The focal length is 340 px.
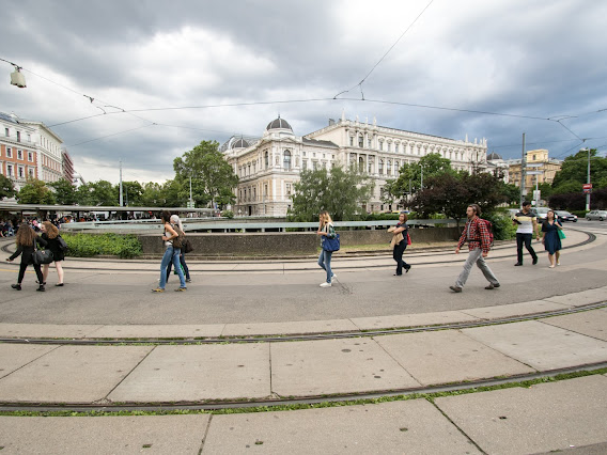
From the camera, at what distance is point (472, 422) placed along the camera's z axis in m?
2.89

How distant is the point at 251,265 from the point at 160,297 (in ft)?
16.2

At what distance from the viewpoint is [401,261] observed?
953 cm

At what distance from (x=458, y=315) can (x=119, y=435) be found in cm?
520

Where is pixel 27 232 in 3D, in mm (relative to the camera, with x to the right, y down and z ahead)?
(-6816, 120, 7992)

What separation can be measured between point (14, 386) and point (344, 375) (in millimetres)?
3498

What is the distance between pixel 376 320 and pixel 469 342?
4.59ft

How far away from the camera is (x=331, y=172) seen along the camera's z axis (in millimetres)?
27791

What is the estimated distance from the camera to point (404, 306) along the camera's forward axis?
21.3 ft

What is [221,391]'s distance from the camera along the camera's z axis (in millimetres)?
3338

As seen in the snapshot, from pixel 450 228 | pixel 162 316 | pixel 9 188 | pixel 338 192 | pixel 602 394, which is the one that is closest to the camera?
pixel 602 394

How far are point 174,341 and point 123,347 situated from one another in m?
0.66

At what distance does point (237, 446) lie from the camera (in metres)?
2.53

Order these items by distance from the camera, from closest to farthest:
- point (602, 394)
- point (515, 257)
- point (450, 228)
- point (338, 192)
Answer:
1. point (602, 394)
2. point (515, 257)
3. point (450, 228)
4. point (338, 192)

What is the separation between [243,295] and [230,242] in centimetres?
676

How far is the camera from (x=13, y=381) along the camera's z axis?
137 inches

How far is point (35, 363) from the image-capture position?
396cm

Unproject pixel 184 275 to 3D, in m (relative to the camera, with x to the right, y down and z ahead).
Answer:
(-3.07, 1.22, 8.52)

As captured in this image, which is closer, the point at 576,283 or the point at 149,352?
the point at 149,352

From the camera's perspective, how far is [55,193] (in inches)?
2506

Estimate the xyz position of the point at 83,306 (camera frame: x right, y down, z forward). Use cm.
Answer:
(-443, 158, 658)

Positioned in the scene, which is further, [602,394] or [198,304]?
[198,304]
